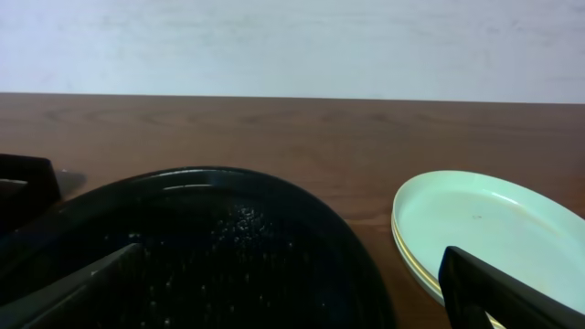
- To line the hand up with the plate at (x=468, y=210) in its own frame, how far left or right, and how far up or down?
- 7.5in to the right; 4.2in down
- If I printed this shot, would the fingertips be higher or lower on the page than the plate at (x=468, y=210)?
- lower
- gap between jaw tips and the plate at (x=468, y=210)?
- 11.6in
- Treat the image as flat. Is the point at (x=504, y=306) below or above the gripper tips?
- below
